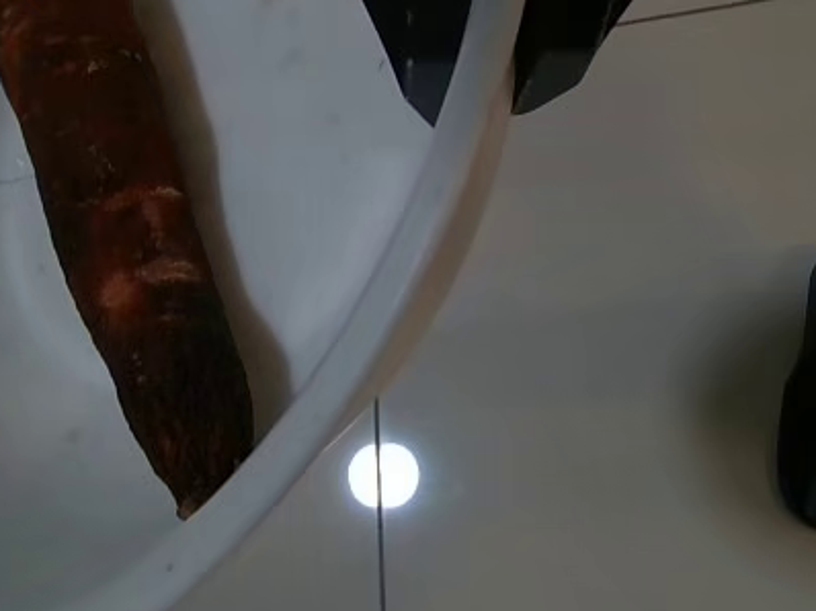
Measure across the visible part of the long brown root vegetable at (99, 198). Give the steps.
Real size ≈ 2.4 cm
Endpoints: (46, 216), (183, 172)
Size in pixels = sqrt((183 - 46)^2 + (216 - 172)^2) = 144 px
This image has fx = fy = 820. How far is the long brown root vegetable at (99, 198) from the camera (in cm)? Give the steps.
Distance = focal length * real size / size in pixels = 820 * 2.4 / 144 = 13.7 cm
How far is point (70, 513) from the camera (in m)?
0.13
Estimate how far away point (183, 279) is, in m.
0.12
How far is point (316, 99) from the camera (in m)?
0.13
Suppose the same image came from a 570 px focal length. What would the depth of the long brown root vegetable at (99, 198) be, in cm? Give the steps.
Distance = focal length * real size / size in pixels = 570 * 2.4 / 144 = 9.5 cm
